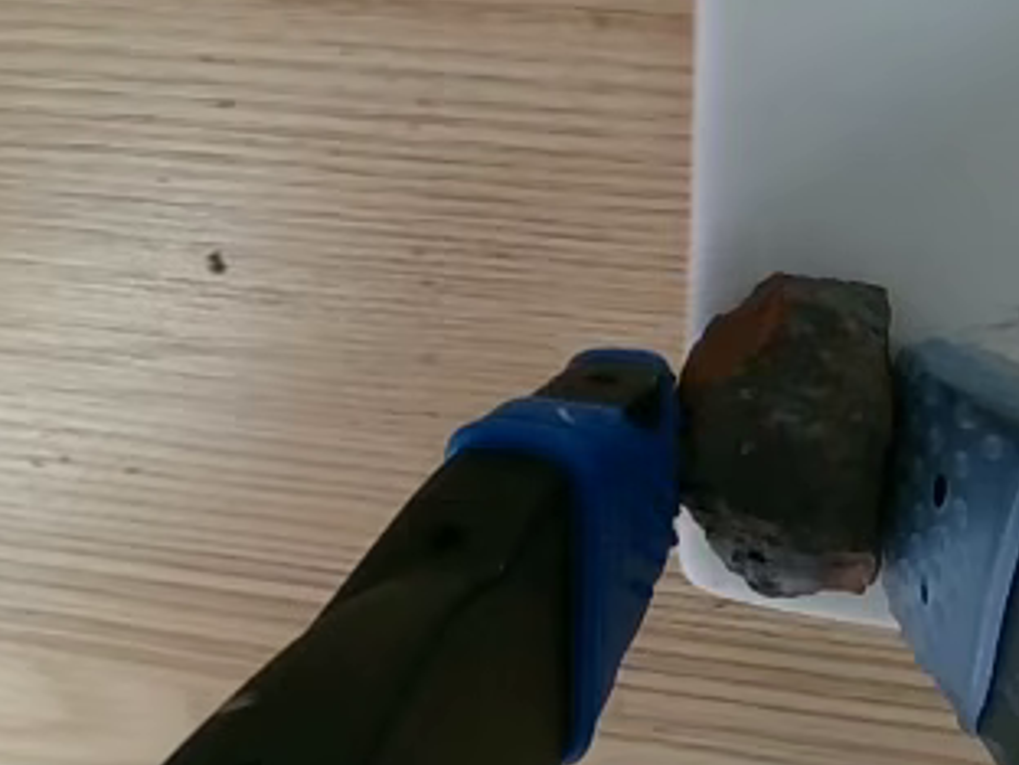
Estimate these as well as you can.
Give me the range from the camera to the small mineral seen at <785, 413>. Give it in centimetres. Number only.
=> 12
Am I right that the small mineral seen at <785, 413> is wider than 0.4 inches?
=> yes
